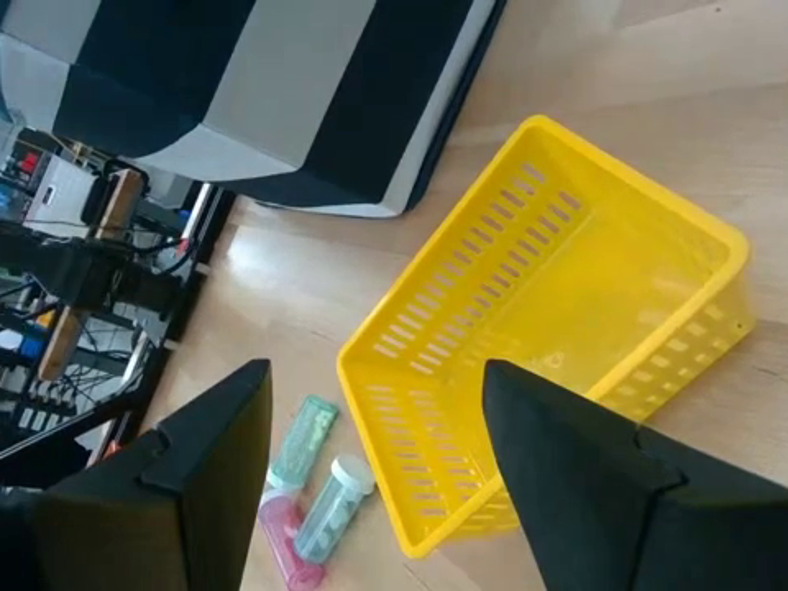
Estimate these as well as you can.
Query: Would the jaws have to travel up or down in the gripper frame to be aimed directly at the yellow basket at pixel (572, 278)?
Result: down
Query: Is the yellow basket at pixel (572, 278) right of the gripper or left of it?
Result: right
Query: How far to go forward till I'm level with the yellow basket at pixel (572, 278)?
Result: 5.5 in
